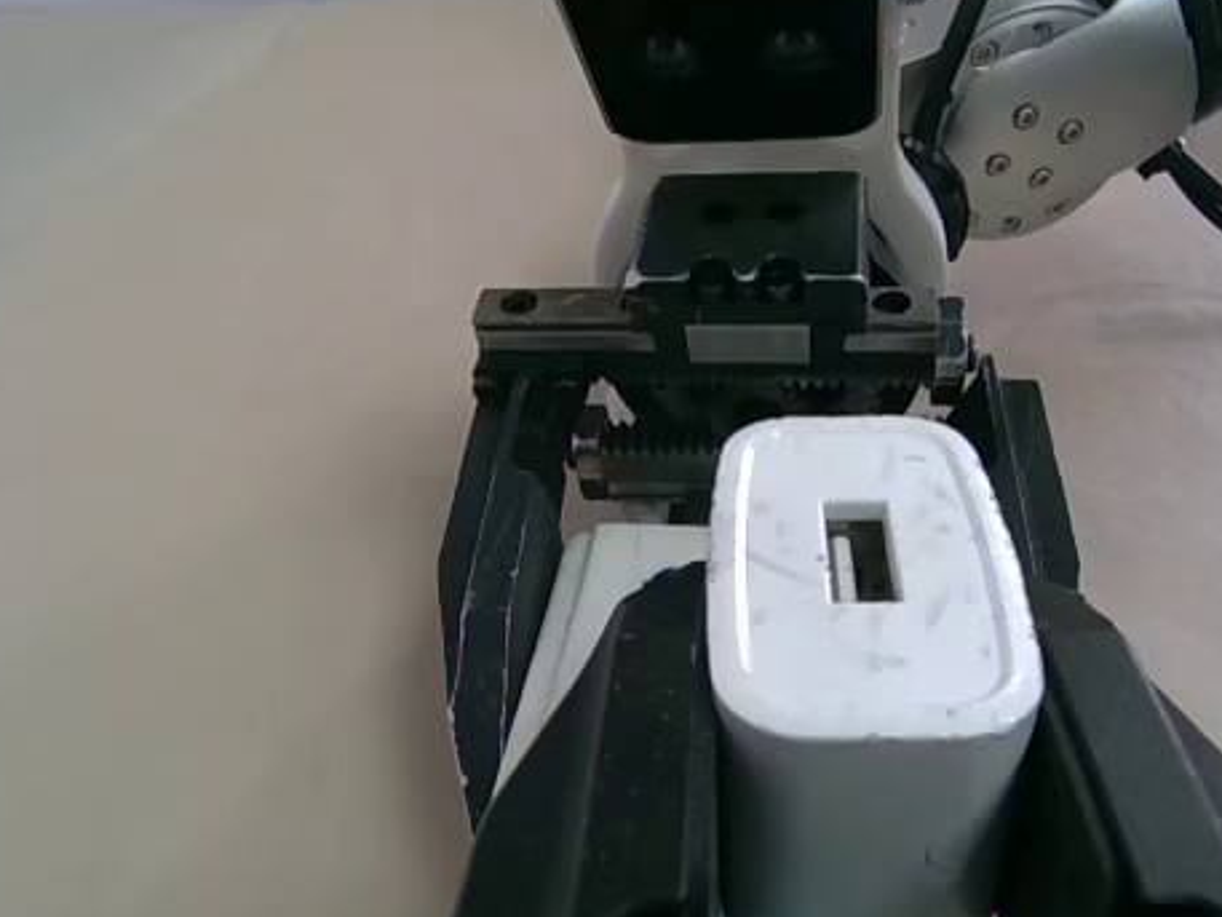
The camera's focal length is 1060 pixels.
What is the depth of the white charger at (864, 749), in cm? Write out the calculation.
Actual size ≈ 2.0 cm
Endpoints: (723, 749), (1025, 749)
Size in the image = 1025 − 723 = 302 px
Depth = focal length × actual size ÷ size in the image = 1060 × 2.0 ÷ 302 = 7.0 cm
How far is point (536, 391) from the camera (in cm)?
16.4
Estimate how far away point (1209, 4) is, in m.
0.218
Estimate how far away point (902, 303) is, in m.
0.162
